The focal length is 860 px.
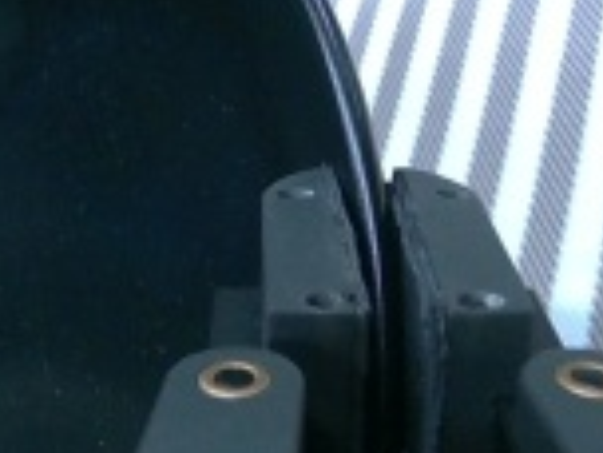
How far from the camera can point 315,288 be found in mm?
80

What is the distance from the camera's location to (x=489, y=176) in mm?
244

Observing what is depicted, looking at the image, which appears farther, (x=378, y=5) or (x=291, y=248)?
(x=378, y=5)

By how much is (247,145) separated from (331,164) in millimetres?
47

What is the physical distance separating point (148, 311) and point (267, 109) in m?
0.05

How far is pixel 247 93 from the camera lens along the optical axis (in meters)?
0.15

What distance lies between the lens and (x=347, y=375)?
78mm

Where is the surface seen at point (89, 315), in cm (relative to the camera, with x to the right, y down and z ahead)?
(-4.7, 1.9, 18.9)

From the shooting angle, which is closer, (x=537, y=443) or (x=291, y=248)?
(x=537, y=443)

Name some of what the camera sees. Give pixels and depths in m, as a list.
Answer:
- plate (69, 212): 0.201 m

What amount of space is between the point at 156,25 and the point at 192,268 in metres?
0.05

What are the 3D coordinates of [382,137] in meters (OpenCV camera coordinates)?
(0.026, -0.029, 0.281)

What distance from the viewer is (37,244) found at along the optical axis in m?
0.21

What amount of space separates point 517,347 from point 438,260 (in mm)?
12

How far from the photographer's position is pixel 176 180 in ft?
0.57

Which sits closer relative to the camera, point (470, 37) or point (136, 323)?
point (136, 323)

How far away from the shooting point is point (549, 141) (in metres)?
0.24

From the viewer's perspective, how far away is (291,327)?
0.251ft
